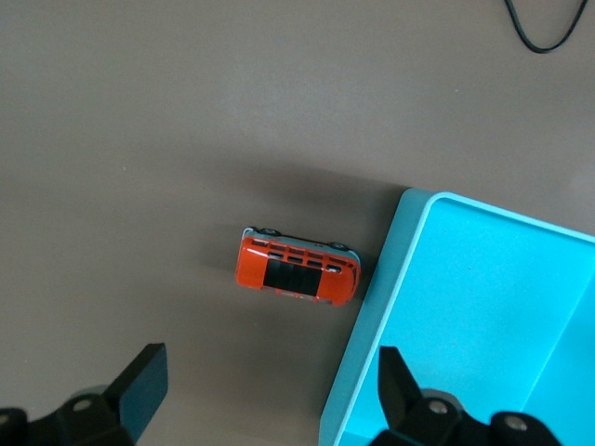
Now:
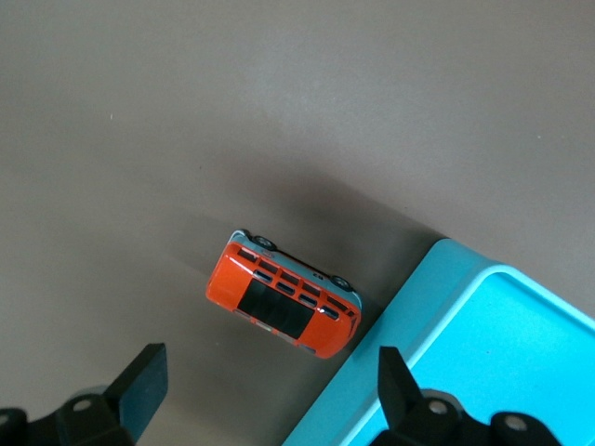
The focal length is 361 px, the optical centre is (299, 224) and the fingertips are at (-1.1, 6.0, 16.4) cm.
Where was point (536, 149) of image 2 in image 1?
[457, 100]
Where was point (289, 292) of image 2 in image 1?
[298, 261]
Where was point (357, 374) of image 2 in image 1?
[369, 311]
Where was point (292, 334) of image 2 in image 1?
[310, 293]
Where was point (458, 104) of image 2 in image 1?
[387, 83]
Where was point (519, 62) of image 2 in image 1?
[423, 39]
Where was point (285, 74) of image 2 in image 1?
[249, 98]
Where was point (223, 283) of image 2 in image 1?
[247, 270]
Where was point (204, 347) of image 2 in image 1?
[247, 329]
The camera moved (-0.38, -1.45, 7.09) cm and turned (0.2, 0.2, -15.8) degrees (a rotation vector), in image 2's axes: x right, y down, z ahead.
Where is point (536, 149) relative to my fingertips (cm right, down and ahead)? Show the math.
Match in image 1: (457, 100)
Lens distortion: small
Corrected for the turn = (457, 100) rotated by (-0.2, -0.2, 15.8) degrees = (483, 149)
Disparity in x = 483 - 536 = -53 px
Pixels from centre = 483 - 299 = 184 px
Depth = (focal length * move right - pixels from centre * move ahead) / disparity = (361 * (-0.38) - 184 * 7.09) / (-53) = (-137.18 - 1304.56) / (-53) = -1441.74 / (-53) = 27.2 cm
Right of the camera ~ 18.1 cm
Down from the camera ~ -5.8 cm
From the fingertips = (right, down, depth) - fingertips = (18.1, -5.8, 27.2) - (-1.1, 6.0, 16.4) = (19.2, -11.8, 10.8) cm
Between the fingers? no
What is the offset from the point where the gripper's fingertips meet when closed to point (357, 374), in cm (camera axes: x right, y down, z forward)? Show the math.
Match in image 1: (369, 311)
Lens distortion: small
Corrected for the turn = (369, 311) rotated by (-0.2, -0.2, 15.8) degrees = (341, 328)
Disparity in y = 328 - 374 = -46 px
Pixels from centre = 328 - 224 = 104 px
Depth = (focal length * move down - pixels from centre * move ahead) / disparity = (361 * (-1.45) - 104 * 7.09) / (-46) = (-523.45 - 737.36) / (-46) = -1260.81 / (-46) = 27.4 cm
Right of the camera = (x - centre x) * depth / focal length = (357 - 299) * 27.4 / 361 = 4.4 cm
Down from the camera = (y - centre y) * depth / focal length = (374 - 224) * 27.4 / 361 = 11.4 cm
From the fingertips = (right, down, depth) - fingertips = (4.4, 11.4, 27.4) - (-1.1, 6.0, 16.4) = (5.5, 5.4, 11.0) cm
Between the fingers? no
